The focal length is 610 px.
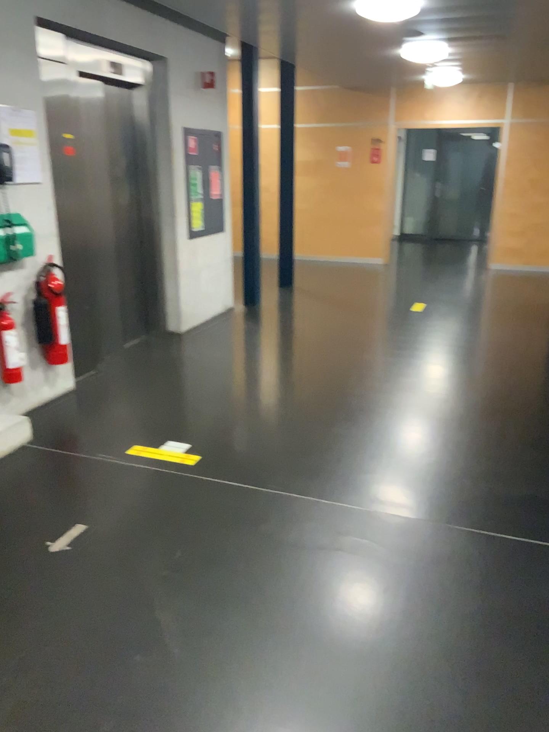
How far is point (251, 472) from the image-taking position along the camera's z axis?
3.09m

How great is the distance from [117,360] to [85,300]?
528 millimetres

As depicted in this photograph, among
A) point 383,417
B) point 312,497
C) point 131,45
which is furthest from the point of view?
point 131,45

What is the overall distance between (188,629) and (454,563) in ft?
3.45

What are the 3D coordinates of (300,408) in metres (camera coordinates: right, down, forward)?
(0.17, 0.32, 3.88)

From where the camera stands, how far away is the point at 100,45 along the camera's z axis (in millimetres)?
4098

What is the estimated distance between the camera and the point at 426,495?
9.41ft

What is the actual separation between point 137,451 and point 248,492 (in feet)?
2.38

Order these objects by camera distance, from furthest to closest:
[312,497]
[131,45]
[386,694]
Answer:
[131,45] > [312,497] > [386,694]

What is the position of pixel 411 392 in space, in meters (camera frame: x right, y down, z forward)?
(0.94, 0.23, 4.15)

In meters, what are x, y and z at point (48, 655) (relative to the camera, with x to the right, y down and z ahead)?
(-0.71, 0.94, 1.93)

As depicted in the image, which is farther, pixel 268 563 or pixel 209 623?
pixel 268 563

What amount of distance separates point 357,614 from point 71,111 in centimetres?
384

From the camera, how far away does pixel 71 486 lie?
116 inches

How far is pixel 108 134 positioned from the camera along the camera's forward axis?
4.68 meters

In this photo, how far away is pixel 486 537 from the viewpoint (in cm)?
255

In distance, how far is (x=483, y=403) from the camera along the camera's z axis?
156 inches

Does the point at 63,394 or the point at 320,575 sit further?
the point at 63,394

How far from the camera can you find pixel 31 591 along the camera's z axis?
2209 mm

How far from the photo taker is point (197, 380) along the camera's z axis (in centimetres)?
438

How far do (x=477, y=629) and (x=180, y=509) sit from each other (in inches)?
52.3

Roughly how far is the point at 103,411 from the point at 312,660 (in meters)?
2.30

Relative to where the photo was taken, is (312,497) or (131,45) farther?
(131,45)
